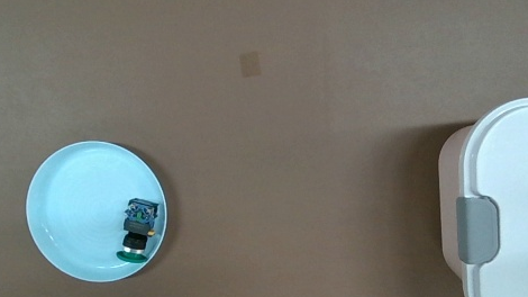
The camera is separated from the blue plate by 57 cm.
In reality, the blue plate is 19 cm wide.
